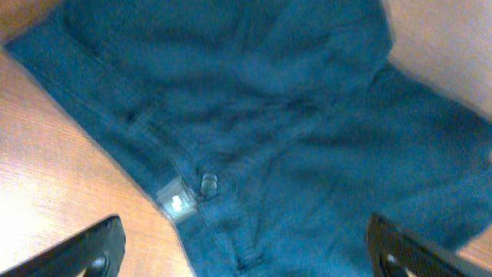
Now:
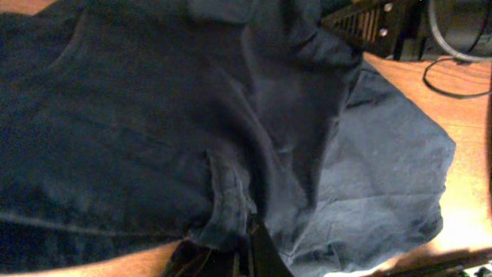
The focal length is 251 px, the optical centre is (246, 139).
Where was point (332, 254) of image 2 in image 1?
out of view
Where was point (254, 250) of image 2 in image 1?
on the gripper
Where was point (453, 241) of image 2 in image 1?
out of view
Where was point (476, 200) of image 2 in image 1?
out of view
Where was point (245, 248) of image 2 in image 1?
on the gripper
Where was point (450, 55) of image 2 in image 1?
out of view
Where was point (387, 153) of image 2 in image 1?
out of view
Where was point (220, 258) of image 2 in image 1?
on the gripper
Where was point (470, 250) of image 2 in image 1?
out of view
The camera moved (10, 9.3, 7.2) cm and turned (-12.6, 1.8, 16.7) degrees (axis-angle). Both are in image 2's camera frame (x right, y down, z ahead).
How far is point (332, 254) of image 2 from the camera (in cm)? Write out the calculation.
In image 1: out of view, so can't triangulate
Estimated depth: about 34.9 cm
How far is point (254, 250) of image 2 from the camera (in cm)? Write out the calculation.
In image 1: it moves with the camera, so can't triangulate
Estimated depth: about 6.6 cm
